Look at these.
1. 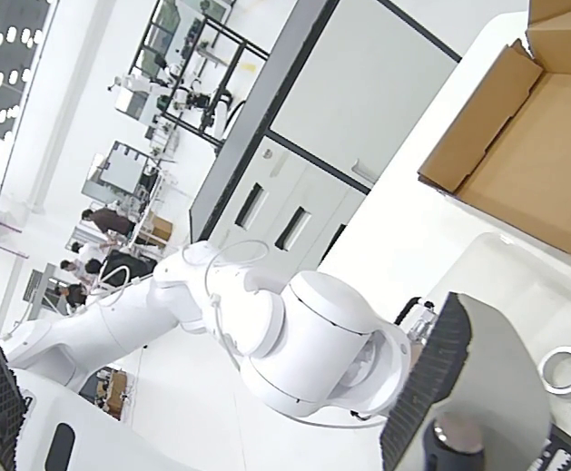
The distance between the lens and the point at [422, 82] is 114.8 cm.
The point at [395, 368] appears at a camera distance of 33.4 cm.
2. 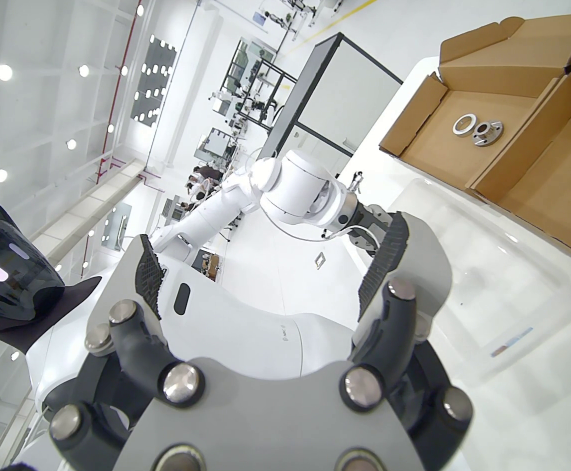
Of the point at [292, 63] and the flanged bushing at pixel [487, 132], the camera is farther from the point at [292, 63].
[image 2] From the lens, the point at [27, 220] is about 382.8 cm away.
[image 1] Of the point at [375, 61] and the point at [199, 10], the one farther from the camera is the point at [199, 10].
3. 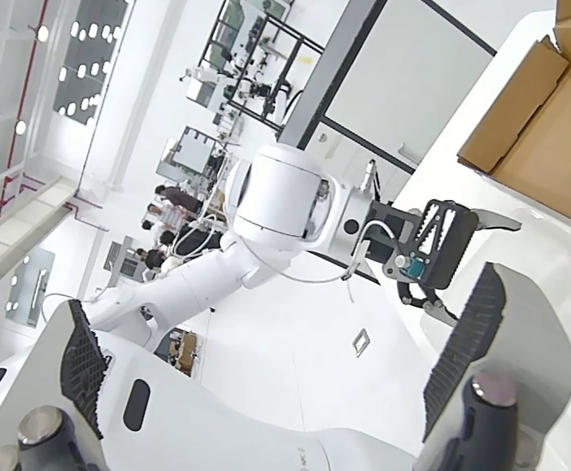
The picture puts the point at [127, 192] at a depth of 597.2 cm.
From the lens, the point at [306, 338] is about 335.2 cm away.
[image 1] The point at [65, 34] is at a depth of 534.3 cm.
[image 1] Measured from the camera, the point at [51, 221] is 567.4 cm away.
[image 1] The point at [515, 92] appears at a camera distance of 69.2 cm.
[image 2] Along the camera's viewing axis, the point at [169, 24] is 448.6 cm out.
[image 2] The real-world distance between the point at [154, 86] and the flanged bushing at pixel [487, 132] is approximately 632.8 cm.
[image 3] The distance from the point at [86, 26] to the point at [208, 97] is 198.3 cm.
